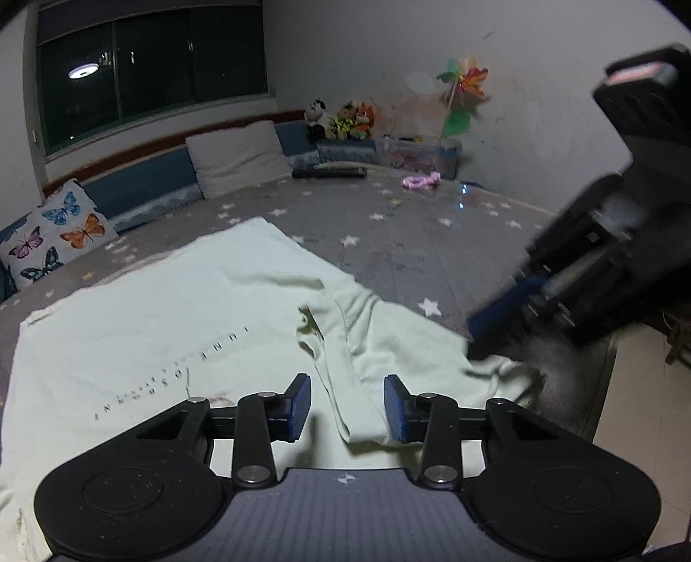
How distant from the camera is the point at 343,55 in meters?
1.719

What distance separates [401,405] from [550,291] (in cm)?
11.2

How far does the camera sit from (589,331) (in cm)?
11.0

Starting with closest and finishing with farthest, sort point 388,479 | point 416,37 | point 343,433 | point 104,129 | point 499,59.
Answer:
point 388,479, point 343,433, point 499,59, point 416,37, point 104,129

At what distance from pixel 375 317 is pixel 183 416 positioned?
163mm

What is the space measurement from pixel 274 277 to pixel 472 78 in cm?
154.6

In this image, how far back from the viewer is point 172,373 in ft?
0.693

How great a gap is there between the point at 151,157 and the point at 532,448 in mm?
1985

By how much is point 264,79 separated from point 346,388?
3141 millimetres

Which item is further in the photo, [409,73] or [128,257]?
[409,73]

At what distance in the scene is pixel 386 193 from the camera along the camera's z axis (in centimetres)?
52.5

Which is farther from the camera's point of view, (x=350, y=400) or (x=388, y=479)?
(x=350, y=400)

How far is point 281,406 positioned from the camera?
0.330ft

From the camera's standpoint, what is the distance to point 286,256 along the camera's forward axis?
0.345 m

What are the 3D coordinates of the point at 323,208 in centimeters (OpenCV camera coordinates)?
(-3.6, -14.5, 47.7)

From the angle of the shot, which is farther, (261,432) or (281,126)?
(281,126)

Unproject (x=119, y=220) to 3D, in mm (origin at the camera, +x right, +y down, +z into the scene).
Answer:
(-1240, -451, 1380)

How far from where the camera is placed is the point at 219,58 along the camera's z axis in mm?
2000

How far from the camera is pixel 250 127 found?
170.2 cm

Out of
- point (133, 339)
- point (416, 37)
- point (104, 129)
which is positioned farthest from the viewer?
point (104, 129)

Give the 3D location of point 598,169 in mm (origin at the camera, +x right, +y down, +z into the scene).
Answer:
(1128, -602, 1015)

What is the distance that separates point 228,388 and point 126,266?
31.0cm

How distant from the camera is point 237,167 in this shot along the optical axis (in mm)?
1667
